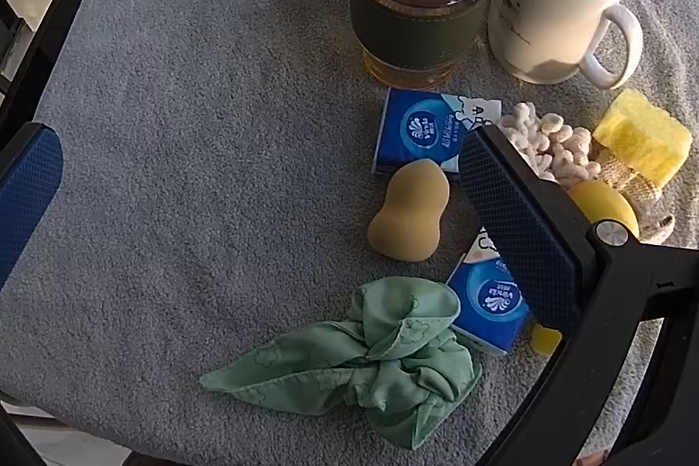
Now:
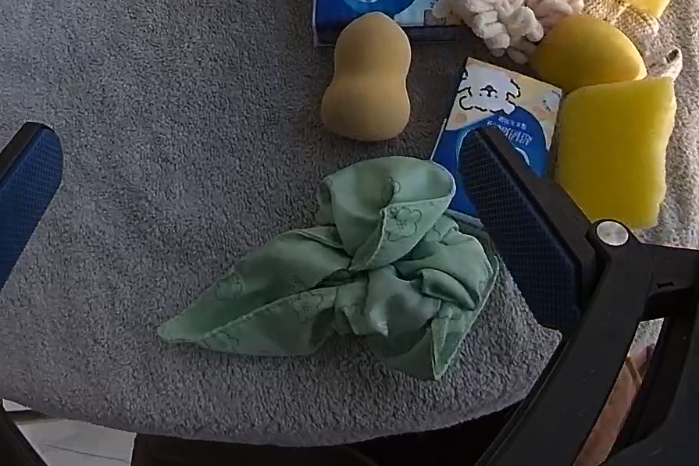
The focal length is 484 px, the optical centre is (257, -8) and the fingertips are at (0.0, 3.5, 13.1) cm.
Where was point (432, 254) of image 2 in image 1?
[431, 357]
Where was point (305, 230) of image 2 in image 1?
[337, 323]
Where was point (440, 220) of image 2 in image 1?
[443, 332]
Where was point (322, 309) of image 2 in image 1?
[339, 384]
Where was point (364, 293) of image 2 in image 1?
[373, 377]
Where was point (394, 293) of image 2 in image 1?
[395, 381]
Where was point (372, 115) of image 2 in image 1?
[407, 242]
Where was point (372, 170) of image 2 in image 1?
[399, 286]
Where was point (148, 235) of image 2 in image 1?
[206, 303]
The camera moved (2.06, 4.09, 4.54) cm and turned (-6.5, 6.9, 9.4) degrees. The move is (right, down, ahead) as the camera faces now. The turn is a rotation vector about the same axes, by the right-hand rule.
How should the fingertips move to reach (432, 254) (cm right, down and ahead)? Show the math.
Same point in image 1: (431, 357)
Lens distortion: too large to triangulate
Depth by eye ≈ 14.8 cm
Right of the camera ≈ 6.3 cm
Down from the camera ≈ 9.5 cm
Offset = (right, down, depth) - fingertips = (6.3, 9.5, 14.8) - (0.0, 3.5, 13.1) = (6.3, 6.0, 1.7) cm
Is that point where the fingertips would close? no
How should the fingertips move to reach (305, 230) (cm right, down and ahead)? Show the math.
Same point in image 1: (337, 323)
Lens distortion: too large to triangulate
Depth by eye ≈ 17.2 cm
Right of the camera ≈ 1.9 cm
Down from the camera ≈ 9.3 cm
Offset = (right, down, depth) - fingertips = (1.9, 9.3, 17.2) - (0.0, 3.5, 13.1) = (1.9, 5.8, 4.1) cm
Is that point where the fingertips would close? no
